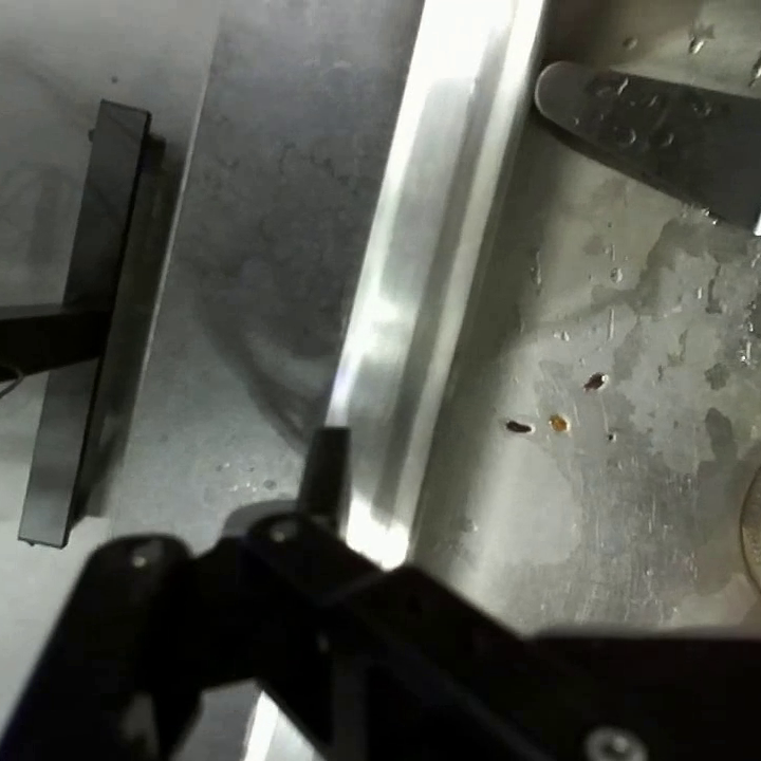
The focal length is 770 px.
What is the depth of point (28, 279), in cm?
107.0
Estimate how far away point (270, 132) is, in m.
0.227
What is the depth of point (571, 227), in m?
0.365
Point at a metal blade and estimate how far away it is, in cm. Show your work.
Position in the image: (720, 149)
Edges: (667, 192), (693, 88)
Size in the image = √((693 − 667)² + (192 − 88)²) = 107 px
Real size ≈ 4.7 cm
Depth = focal length × real size ÷ size in the image = 770 × 4.7 ÷ 107 = 33.8 cm
